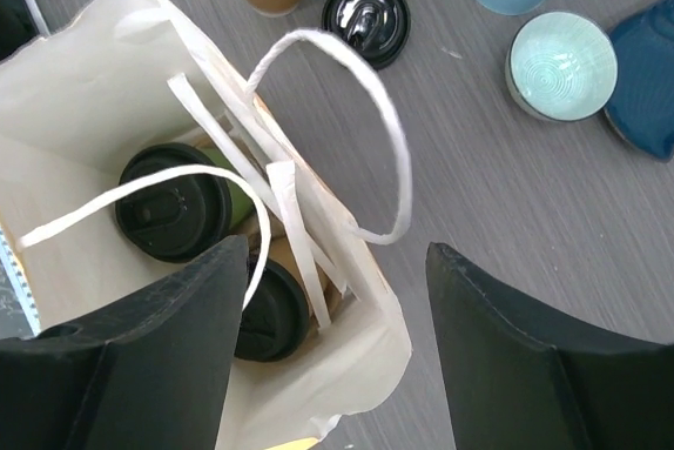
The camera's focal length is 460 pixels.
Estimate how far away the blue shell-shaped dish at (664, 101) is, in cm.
50.6
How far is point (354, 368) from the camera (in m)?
0.241
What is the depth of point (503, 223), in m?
0.486
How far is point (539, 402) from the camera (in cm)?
6.5
